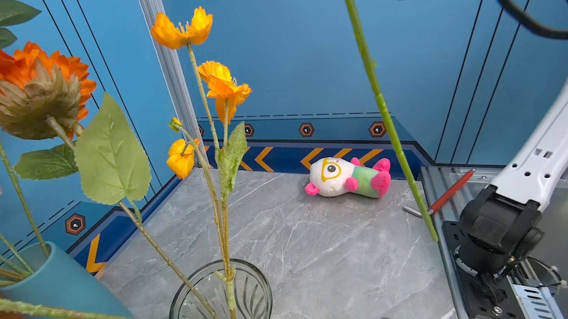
the big leaf located at [110, 155] physical width ... 2.3 inches.
larger camera distance the blue cylindrical vase located at [62, 285] or the big leaf located at [110, 155] ... The blue cylindrical vase.
depth reading for the plush toy located at [337, 176] ... 23.6 inches.
